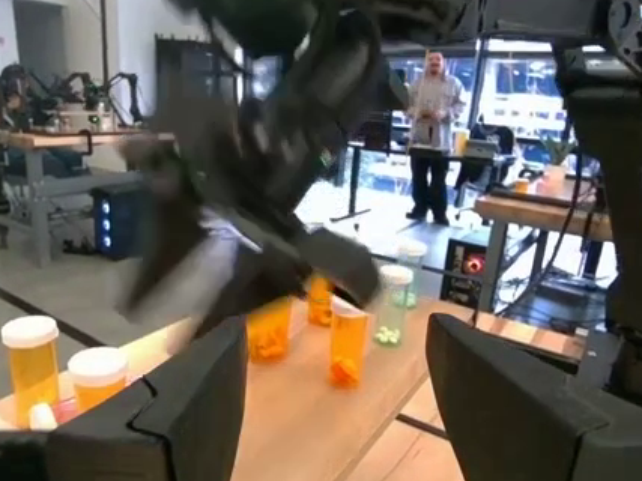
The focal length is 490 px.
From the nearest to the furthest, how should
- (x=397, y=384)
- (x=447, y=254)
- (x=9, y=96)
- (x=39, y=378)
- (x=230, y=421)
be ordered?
(x=230, y=421) → (x=39, y=378) → (x=397, y=384) → (x=447, y=254) → (x=9, y=96)

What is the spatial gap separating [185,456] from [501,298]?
9.295 ft

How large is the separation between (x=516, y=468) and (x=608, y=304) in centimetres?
60.9

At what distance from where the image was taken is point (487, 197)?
6.603 ft

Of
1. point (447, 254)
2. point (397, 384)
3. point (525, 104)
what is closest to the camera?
point (397, 384)

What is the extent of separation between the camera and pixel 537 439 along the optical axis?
67 mm

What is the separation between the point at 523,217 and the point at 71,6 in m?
4.346

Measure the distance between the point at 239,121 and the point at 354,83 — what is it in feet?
0.250

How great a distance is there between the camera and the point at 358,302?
0.764 ft

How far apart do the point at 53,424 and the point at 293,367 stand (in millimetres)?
161

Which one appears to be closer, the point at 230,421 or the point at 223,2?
the point at 230,421

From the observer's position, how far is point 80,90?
10.771 feet

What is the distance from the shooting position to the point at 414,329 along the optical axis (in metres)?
0.432

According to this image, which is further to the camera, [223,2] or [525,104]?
[525,104]

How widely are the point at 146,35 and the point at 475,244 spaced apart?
3.687m

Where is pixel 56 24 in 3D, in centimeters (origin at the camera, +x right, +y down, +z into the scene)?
(-241.3, -196.6, 431.2)

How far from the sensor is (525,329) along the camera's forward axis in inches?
31.21

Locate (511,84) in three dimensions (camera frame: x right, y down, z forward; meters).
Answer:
(1.599, -1.308, 4.219)

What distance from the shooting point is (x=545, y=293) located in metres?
2.795

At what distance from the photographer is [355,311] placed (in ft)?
1.035

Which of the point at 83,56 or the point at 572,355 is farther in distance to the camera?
the point at 83,56

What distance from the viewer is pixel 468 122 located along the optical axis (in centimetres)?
440.2

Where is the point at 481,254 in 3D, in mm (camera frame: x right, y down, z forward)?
(847, 77, 2632)
